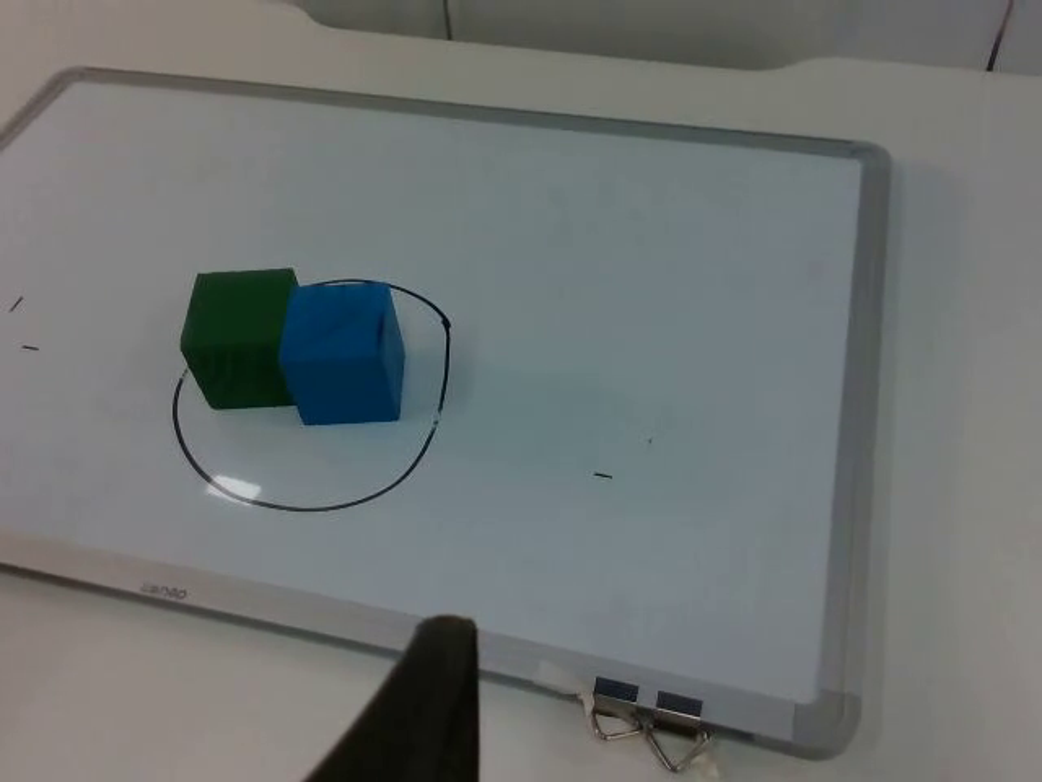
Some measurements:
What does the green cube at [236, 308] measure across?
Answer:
around 47 millimeters
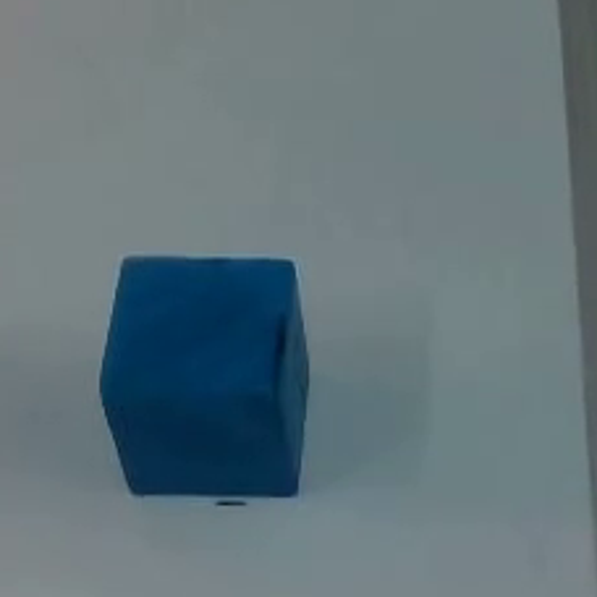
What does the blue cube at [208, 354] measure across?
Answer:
around 58 millimeters
